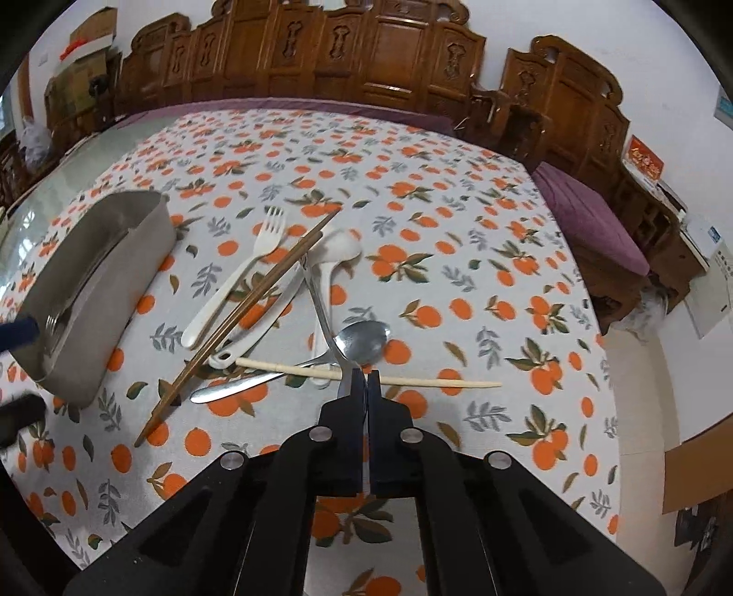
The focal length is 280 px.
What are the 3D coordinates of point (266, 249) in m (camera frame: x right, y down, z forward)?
(-0.090, -0.055, 0.244)

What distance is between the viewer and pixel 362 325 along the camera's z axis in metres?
0.203

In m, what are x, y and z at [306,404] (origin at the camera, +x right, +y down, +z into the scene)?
(-0.038, 0.061, 0.174)

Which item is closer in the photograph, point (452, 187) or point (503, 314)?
point (503, 314)

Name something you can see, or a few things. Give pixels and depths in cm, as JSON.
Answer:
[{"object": "steel tray", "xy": [137, 239], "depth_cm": 17.5}]

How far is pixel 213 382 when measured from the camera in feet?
0.560

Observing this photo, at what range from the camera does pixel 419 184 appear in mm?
356

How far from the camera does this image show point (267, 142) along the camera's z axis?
390mm

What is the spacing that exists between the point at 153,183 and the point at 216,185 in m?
0.127

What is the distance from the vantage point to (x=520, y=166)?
507 mm

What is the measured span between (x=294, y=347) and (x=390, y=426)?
123mm

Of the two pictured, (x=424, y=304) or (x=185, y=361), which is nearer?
(x=185, y=361)

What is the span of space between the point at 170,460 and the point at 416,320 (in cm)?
21.3

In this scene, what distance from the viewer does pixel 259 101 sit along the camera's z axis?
890 mm

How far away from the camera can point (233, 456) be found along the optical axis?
66 mm

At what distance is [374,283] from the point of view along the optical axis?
0.240 metres

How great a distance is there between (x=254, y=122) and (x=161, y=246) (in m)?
0.406

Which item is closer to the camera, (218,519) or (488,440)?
(218,519)
